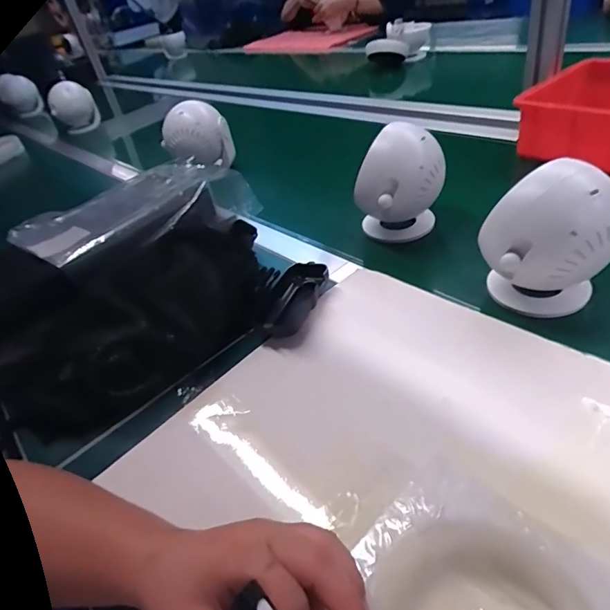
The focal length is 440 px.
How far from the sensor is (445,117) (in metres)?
0.874

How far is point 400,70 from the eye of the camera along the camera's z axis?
120.5 cm

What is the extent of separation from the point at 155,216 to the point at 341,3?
4.857 ft

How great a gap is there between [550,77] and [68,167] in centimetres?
107.0

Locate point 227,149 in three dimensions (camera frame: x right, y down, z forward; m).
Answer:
(-0.144, -0.289, 0.825)

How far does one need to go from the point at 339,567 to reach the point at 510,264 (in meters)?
0.285

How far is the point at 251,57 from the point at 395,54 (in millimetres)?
1003

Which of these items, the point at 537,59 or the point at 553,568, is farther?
the point at 537,59

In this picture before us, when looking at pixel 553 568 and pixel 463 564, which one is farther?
pixel 463 564

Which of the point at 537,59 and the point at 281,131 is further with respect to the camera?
the point at 281,131

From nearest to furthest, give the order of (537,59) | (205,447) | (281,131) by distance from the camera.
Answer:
1. (205,447)
2. (537,59)
3. (281,131)

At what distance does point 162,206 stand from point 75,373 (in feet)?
0.692

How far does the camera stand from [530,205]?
1.193ft

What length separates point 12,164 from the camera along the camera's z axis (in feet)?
3.944

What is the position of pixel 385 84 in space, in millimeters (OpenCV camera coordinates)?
(226, -619, 1250)

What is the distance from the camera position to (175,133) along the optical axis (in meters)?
0.759

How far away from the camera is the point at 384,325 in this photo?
434mm

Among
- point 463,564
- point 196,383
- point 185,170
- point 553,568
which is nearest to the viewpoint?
point 553,568

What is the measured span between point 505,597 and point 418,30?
50.20 inches

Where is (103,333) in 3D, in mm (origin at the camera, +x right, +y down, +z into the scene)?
(-196, 28, 432)

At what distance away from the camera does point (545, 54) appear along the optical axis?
0.645 meters

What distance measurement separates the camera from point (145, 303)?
0.459 m

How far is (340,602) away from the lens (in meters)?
0.215
